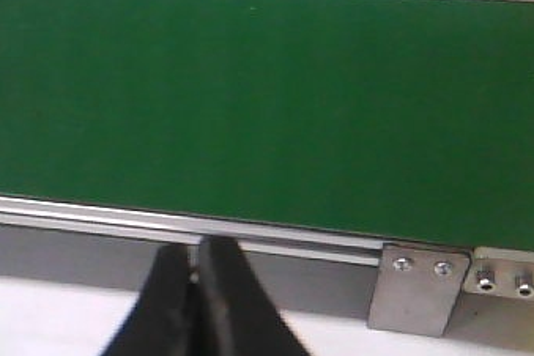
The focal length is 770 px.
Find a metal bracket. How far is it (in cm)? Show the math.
Pixel: (418, 284)
Opposite edges: (376, 283), (458, 294)
Span in pixels = sqrt((458 - 376)^2 + (294 - 283)^2) = 83 px
True span: about 3.2 cm
Depth = focal length * true span / span in pixels = 770 * 3.2 / 83 = 29.7 cm
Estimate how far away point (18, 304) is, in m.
0.37
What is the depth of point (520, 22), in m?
0.38
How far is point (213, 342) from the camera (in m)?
0.09
